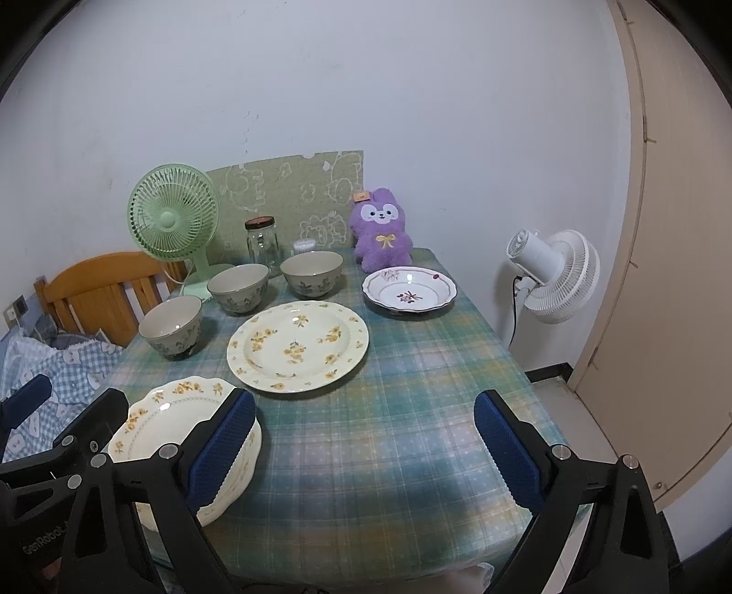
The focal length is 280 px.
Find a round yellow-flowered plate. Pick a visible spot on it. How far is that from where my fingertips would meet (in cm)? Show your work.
Where the fingertips would meet: at (366, 390), depth ≈ 12.9 cm
Round yellow-flowered plate: at (297, 345), depth ≈ 42.8 cm
Ahead = object depth − fingertip depth = 42.8 − 12.9 = 29.9 cm
Right of the fingertips ≈ -10.5 cm
Down from the fingertips ≈ 1.4 cm
Total distance = √(ahead² + right² + down²) = √(29.9² + (-10.5)² + 1.4²) = 31.7 cm
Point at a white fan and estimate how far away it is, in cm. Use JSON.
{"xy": [556, 274], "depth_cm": 64.0}
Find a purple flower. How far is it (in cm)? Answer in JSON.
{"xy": [409, 297], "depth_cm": 54.4}
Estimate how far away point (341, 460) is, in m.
0.268
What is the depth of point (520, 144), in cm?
63.7
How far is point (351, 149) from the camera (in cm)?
63.6
